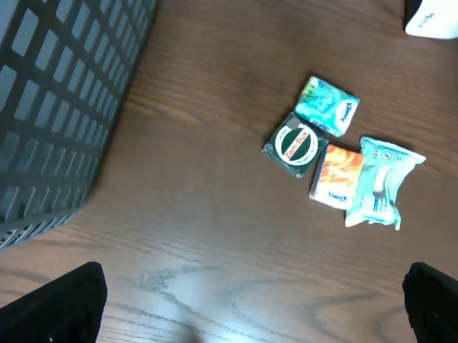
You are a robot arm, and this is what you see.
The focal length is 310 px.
Distance from the fingertips to the pale mint soft plastic packet at <390, 161>: 35.7 centimetres.
Aligning the TCP with the green packet at <295, 146> requires a shift to the right.
The green packet at <295, 146> has a depth from the camera of 40.2 centimetres.
